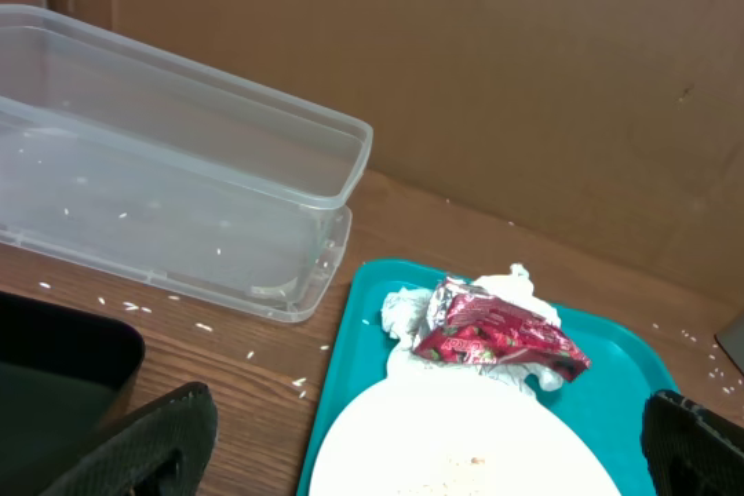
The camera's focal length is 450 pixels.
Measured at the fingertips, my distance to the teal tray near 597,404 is thirty-two centimetres.
